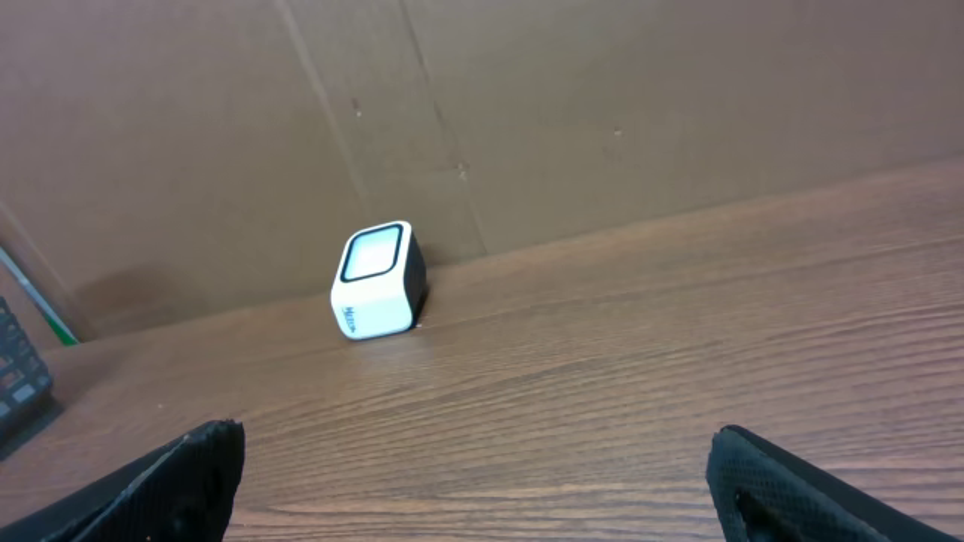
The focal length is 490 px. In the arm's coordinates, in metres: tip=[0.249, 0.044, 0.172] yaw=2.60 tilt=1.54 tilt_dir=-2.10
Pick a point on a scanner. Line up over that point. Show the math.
Scanner: at (377, 282)
Going straight down, the gripper lands: below the image
Error right in the image ~ -0.160 m
Error up in the image ~ 0.396 m
Image right, in the arm's axes = (cos(yaw), sin(yaw)) = (cos(2.60), sin(2.60)) = (-0.857, 0.516)
Image up, in the arm's axes = (-sin(yaw), cos(yaw)) = (-0.516, -0.857)
Move = error right * image right + error up * image up = -0.160 * (-0.857, 0.516) + 0.396 * (-0.516, -0.857) = (-0.067, -0.422) m
New position = tip + move = (0.249, 0.044) + (-0.067, -0.422) = (0.182, -0.378) m
Distance to move = sqrt((-0.067)**2 + (-0.422)**2) = 0.427 m
Lined up before the move (within 0.02 m)? 0.427 >= 0.02, so no
